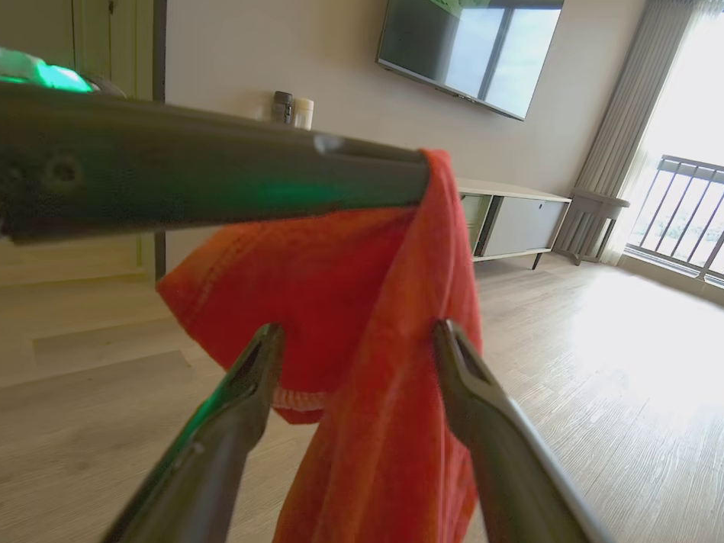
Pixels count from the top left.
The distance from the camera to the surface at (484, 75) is 1.87 metres.
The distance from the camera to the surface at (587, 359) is 1.50 metres.
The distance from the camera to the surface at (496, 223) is 1.94 metres.
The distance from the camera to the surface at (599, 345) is 1.65 metres.
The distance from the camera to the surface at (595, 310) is 2.10 metres.
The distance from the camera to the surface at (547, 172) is 2.78 metres.
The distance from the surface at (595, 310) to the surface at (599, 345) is 0.53 metres.
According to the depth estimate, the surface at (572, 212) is 3.09 metres from the camera.
